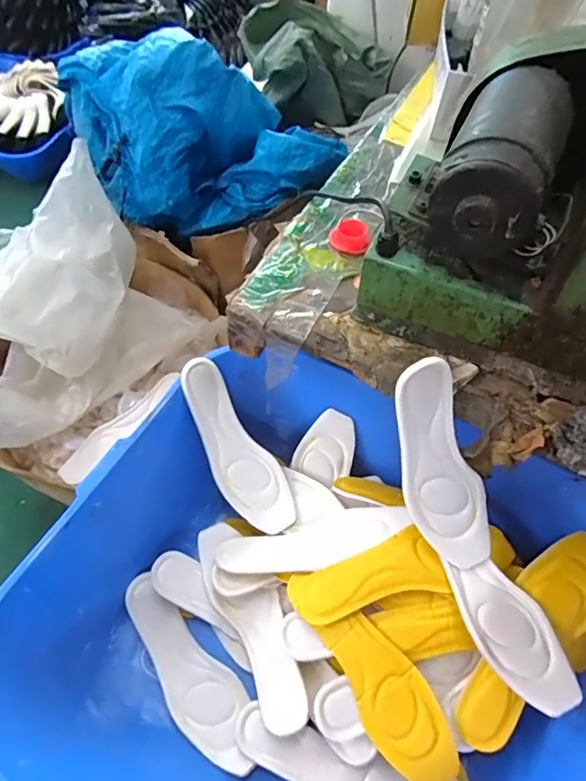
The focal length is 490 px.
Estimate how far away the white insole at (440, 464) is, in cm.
48.6
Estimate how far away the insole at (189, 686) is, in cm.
57.7
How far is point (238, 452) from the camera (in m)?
0.61
